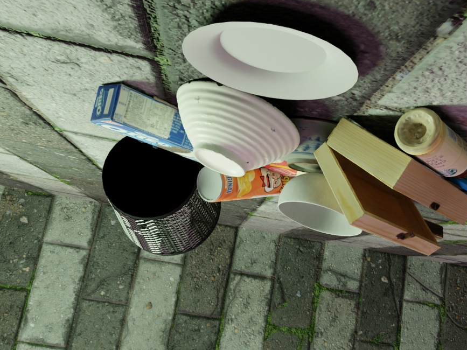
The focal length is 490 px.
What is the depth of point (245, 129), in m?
0.619
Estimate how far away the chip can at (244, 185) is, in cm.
91.1
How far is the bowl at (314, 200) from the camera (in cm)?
75.2
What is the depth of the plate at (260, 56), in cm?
48.9
